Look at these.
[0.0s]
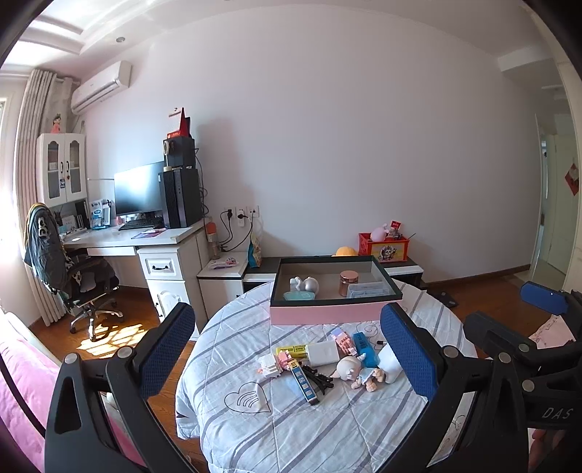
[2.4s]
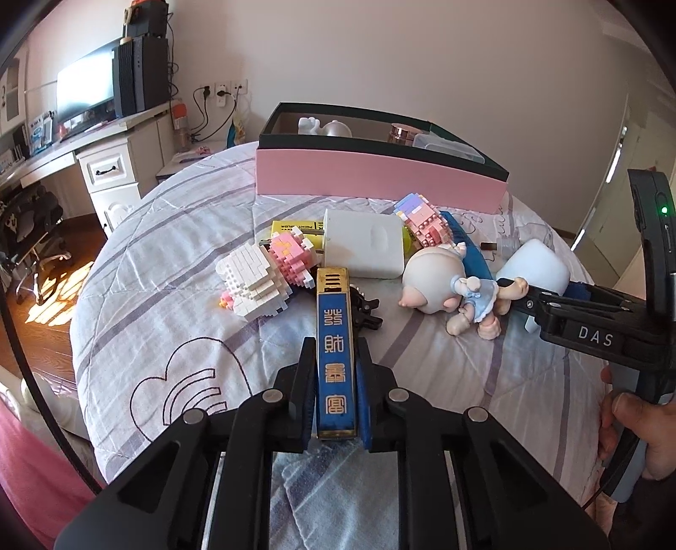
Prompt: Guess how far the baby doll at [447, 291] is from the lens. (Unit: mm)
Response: 135

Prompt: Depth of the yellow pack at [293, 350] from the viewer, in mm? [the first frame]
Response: 357

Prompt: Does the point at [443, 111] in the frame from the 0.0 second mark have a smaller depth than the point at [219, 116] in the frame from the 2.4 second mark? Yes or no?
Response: No

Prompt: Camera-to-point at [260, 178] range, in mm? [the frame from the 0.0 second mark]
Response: 1554

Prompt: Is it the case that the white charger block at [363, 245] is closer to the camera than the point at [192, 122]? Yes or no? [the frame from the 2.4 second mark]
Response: Yes

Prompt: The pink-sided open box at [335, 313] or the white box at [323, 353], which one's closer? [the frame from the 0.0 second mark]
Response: white box

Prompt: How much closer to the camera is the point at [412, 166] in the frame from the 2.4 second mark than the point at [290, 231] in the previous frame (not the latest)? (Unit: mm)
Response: 1418

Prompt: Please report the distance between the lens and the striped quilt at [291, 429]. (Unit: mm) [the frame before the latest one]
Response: 212

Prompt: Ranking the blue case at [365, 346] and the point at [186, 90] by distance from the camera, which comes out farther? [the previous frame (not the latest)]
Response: point at [186, 90]

